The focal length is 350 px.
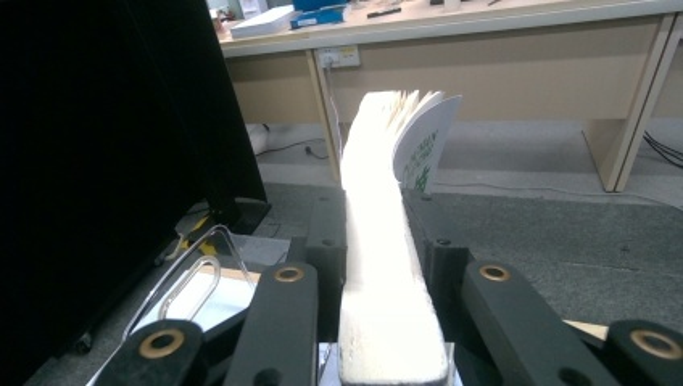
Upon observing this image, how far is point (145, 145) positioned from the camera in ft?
4.313

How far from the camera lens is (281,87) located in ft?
5.201

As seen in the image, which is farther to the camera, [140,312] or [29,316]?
[29,316]

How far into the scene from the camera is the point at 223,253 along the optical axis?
36.2 centimetres

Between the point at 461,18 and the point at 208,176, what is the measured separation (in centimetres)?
112.3

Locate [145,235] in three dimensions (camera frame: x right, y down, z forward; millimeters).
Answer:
(-774, 165, 1382)

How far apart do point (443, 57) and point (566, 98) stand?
0.459 metres

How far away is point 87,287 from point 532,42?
172.3 cm

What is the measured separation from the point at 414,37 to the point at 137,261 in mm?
1354

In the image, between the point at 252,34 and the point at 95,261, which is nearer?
the point at 95,261

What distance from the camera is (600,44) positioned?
3.648ft

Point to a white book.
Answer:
(387, 264)

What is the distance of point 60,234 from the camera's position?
1.089 meters

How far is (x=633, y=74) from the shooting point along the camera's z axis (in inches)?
44.79

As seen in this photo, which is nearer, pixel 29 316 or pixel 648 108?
pixel 29 316

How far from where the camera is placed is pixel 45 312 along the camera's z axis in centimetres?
108.1

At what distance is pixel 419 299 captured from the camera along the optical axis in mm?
73

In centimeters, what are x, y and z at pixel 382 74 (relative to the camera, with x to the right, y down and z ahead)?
(16.6, -47.6, 139.6)
